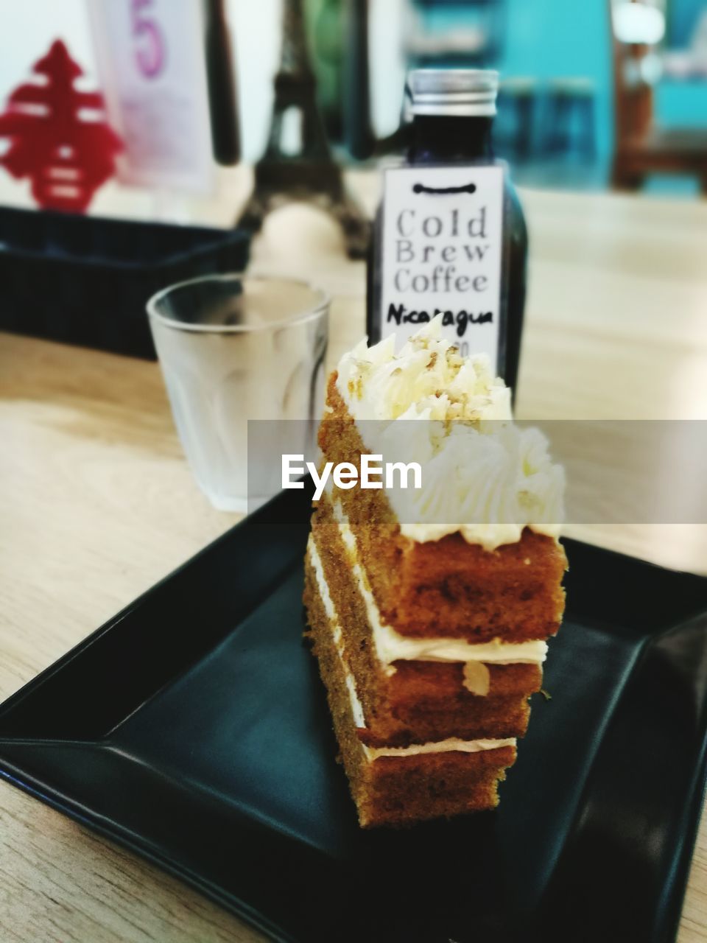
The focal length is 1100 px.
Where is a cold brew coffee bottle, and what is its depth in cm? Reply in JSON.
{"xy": [450, 228], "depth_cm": 42.9}
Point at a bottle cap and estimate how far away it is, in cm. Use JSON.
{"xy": [454, 91], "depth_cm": 39.0}
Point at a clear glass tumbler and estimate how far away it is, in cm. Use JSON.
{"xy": [238, 369], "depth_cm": 41.3}
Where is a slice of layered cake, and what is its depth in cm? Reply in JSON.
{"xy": [433, 581], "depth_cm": 29.0}
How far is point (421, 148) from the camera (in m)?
0.42
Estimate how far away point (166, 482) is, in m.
0.45
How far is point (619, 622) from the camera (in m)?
0.37
